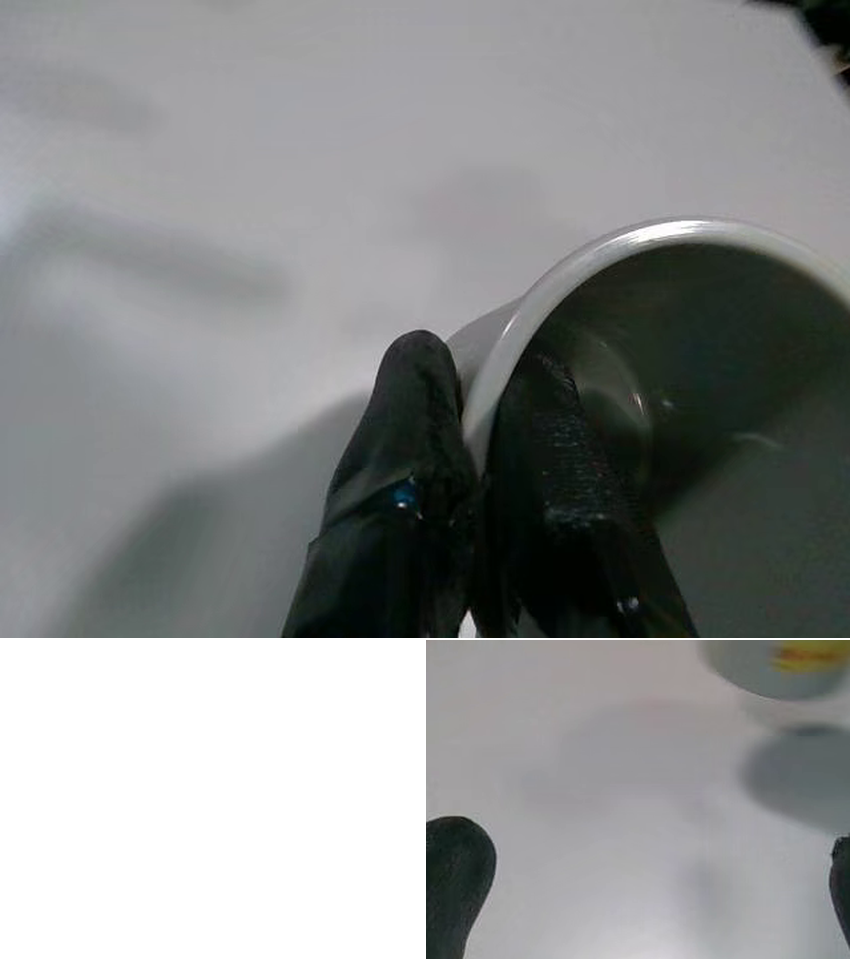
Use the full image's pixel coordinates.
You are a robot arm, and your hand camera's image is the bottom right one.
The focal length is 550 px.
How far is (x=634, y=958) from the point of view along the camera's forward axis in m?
0.216

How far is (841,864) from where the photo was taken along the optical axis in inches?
3.85

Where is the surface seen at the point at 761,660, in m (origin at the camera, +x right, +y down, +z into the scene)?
(0.052, -0.059, 0.233)

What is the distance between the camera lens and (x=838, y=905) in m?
0.099

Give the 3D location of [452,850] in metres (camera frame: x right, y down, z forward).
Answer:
(-0.028, 0.008, 0.081)

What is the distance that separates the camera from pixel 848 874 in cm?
9.5

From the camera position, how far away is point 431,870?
0.074 m

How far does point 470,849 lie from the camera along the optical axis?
87 millimetres

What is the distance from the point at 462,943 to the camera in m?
0.084

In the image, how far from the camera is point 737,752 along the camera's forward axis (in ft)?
0.954

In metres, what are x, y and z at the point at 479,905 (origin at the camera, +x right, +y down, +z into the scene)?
(-0.027, 0.018, 0.093)

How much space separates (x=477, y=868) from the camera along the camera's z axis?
0.292 ft
